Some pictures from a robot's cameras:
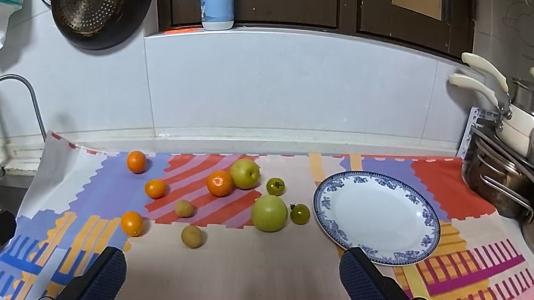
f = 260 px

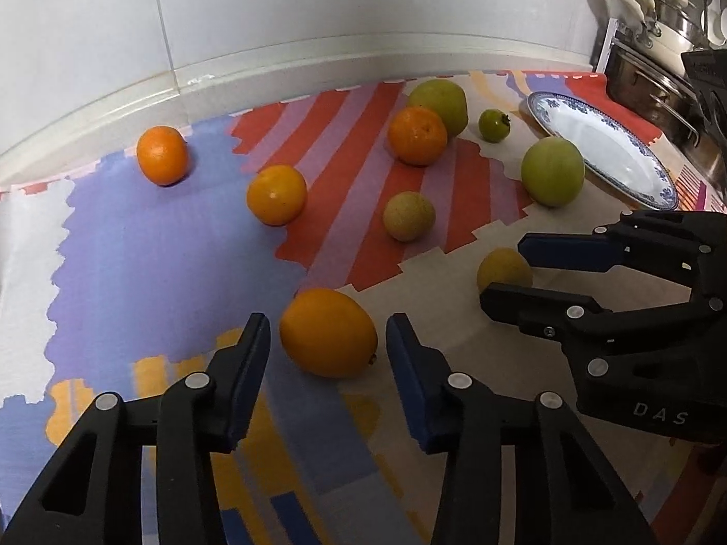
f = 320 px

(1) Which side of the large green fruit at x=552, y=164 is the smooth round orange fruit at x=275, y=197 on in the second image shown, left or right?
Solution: Left
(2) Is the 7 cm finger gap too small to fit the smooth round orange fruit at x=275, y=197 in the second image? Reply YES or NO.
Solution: NO
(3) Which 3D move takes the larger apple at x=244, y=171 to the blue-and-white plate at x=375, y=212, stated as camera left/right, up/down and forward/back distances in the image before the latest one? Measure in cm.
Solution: 20.6 cm right / 6.6 cm down / 4.4 cm back
